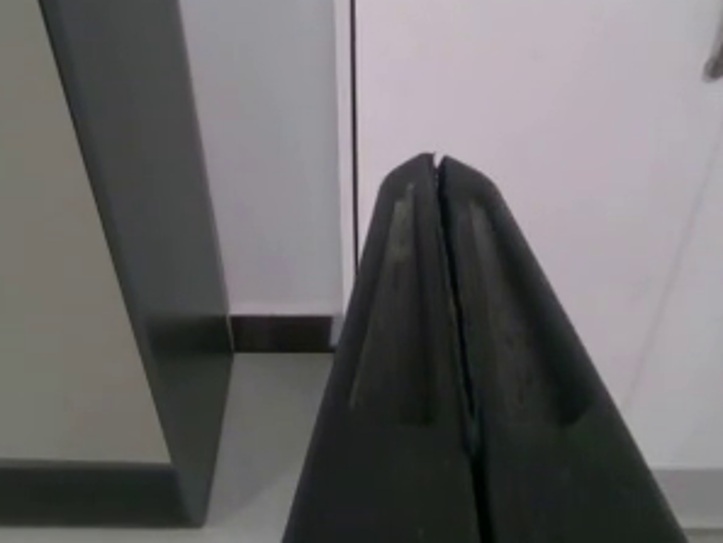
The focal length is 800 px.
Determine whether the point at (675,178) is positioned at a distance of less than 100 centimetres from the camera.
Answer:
yes
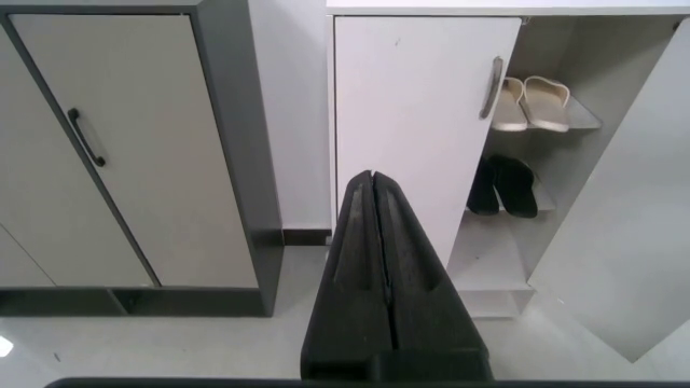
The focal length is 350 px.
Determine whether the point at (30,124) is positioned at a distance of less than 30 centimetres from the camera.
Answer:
no
